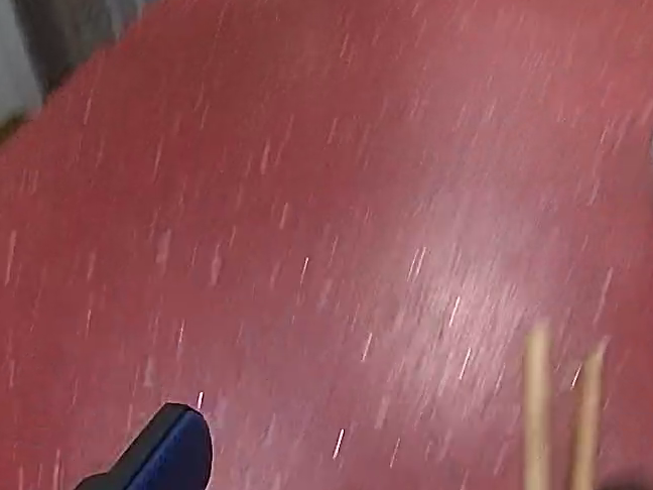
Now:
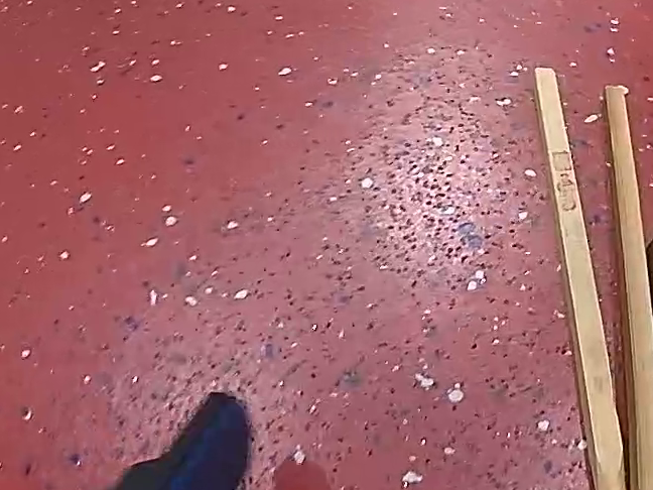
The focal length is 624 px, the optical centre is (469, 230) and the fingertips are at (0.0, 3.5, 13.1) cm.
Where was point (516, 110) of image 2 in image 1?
[508, 359]
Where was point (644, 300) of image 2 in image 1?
out of view
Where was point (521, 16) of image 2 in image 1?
[528, 264]
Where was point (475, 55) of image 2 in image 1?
[481, 301]
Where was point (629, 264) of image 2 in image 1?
out of view
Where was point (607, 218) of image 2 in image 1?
[565, 468]
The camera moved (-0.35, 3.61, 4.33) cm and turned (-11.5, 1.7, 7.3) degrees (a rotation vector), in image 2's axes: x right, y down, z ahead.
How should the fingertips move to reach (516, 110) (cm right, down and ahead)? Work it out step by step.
Match in image 1: (508, 359)
Lens distortion: small
With the camera's turn undone = (508, 359) rotated by (11.5, -1.7, -7.3) degrees = (497, 228)
Parallax in y = 228 - 110 = 118 px
Pixels from centre = 228 - 230 = -2 px
Depth = (focal length · move down - pixels from centre · move ahead) / parallax = (624 · 3.61 - (-2) · 4.33) / 118 = (2252.64 - (-8.66)) / 118 = 2261.3 / 118 = 19.2 cm
Right of the camera = (x - centre x) · depth / focal length = (516 - 469) · 19.2 / 624 = 1.4 cm
Down from the camera = (y - centre y) · depth / focal length = (110 - 230) · 19.2 / 624 = -3.7 cm
From the fingertips = (right, down, depth) - fingertips = (1.4, -3.7, 19.2) - (0.0, 3.5, 13.1) = (1.4, -7.2, 6.1) cm
Between the fingers? no
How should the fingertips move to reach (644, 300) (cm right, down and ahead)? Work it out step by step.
Match in image 1: out of view, so can't triangulate
Depth by eye ≈ 14.0 cm
Right of the camera ≈ 4.1 cm
Down from the camera ≈ 1.6 cm
From the fingertips = (right, down, depth) - fingertips = (4.1, 1.6, 14.0) - (0.0, 3.5, 13.1) = (4.1, -1.9, 0.9) cm
Between the fingers? maybe
